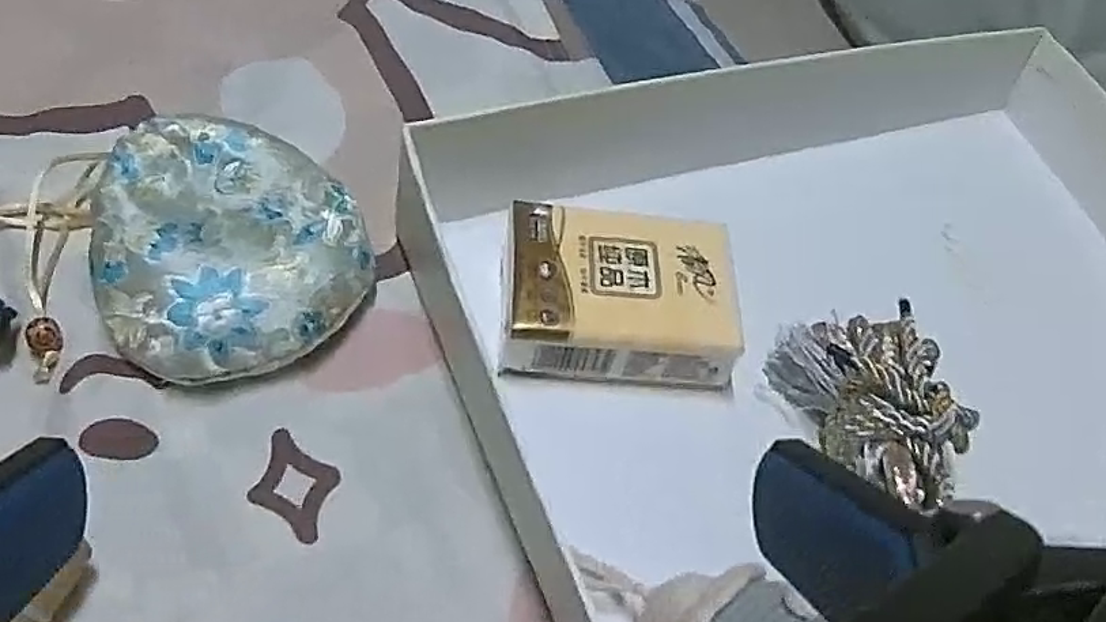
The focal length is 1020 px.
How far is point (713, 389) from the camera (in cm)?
31.8
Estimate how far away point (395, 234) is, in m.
0.352
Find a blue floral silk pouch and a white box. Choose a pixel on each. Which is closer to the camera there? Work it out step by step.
Blue floral silk pouch: at (229, 253), depth ≈ 31.0 cm
White box: at (969, 173), depth ≈ 39.9 cm
Depths: 31.0 < 39.9
Closer to the camera: blue floral silk pouch
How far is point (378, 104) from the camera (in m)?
0.388
